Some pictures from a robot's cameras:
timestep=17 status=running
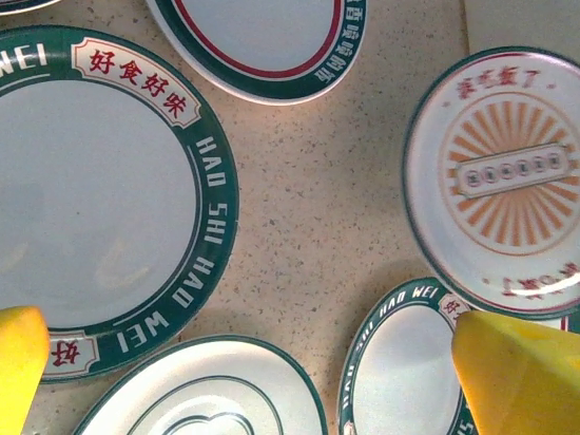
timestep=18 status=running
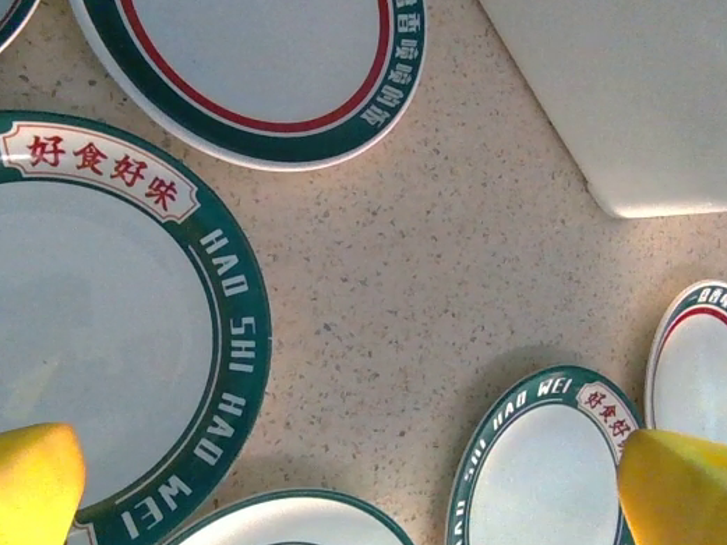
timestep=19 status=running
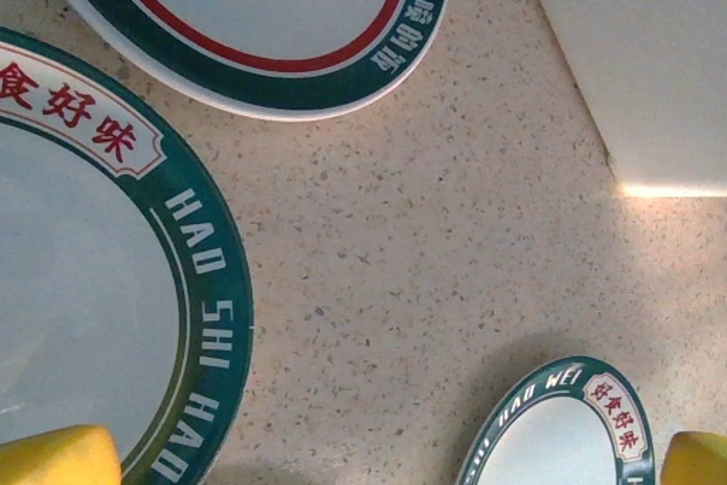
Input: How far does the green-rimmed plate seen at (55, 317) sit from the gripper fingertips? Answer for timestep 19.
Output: 13.7 cm
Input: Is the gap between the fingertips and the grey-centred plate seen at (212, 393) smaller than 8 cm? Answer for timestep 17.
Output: no
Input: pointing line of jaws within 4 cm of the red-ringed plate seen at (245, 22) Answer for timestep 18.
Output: no
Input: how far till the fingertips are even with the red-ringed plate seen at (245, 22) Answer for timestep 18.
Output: 22.0 cm
